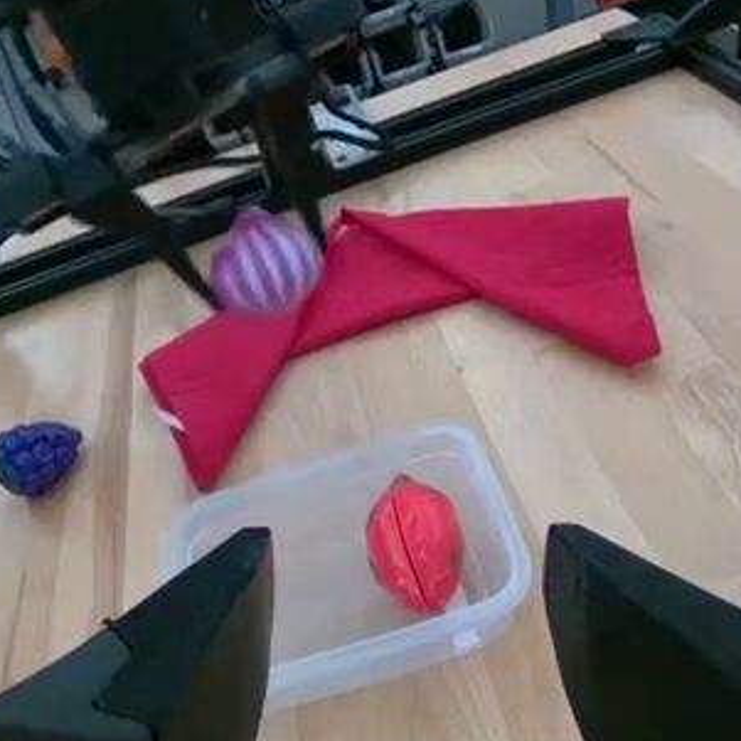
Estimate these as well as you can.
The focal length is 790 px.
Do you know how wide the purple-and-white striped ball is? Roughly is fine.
4 centimetres.
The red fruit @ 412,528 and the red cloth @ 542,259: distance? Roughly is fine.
27 centimetres.
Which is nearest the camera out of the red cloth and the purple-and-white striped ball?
The purple-and-white striped ball.
